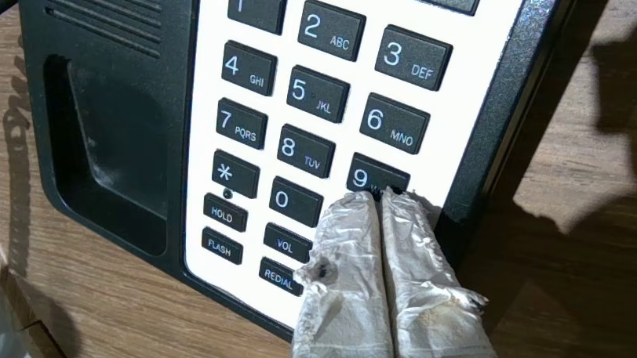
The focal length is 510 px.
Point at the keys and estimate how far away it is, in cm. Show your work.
Pixel: (315, 104)
Edges: (290, 84), (345, 104)
Size in the image = √((345 - 290)² + (104 - 84)²) = 59 px
True size ≈ 1.4 cm
Distance from the camera = focal length × true size / size in the image = 510 × 1.4 / 59 = 12.1 cm
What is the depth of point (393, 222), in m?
0.11
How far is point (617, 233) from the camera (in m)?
0.13
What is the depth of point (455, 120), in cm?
10.7
